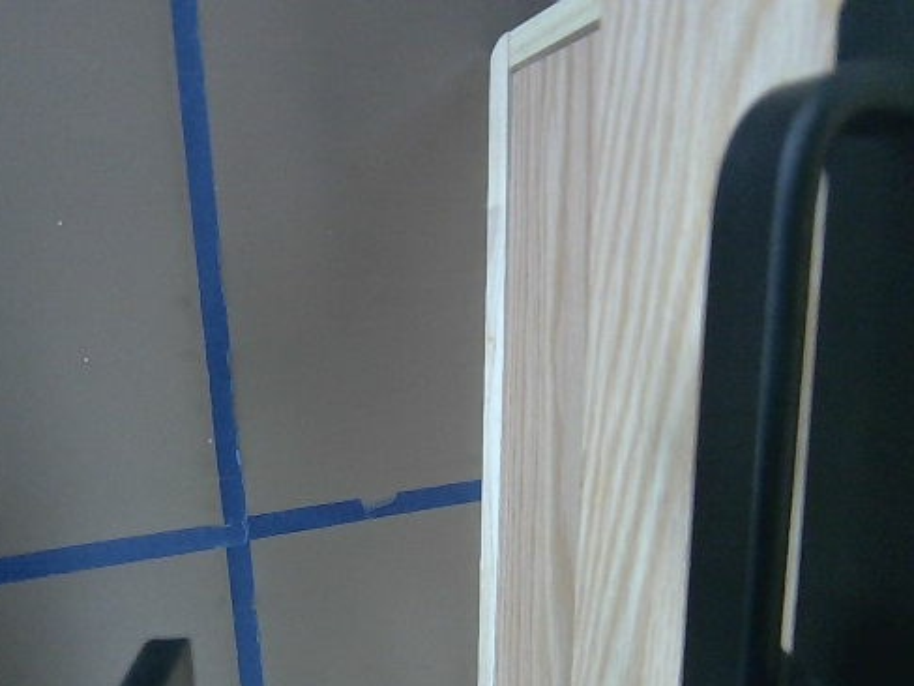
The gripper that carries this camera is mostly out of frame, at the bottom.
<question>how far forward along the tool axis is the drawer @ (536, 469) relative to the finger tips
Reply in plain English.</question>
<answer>The forward offset of the drawer @ (536, 469) from the gripper's fingertips along the gripper's axis is 0.191 m.</answer>
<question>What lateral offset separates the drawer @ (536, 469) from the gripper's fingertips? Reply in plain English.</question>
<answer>I need to move sideways to line up with the drawer @ (536, 469), and the move is 0.041 m right.</answer>
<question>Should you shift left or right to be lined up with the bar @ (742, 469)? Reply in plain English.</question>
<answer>To center on the bar @ (742, 469), the arm must translate right.</answer>
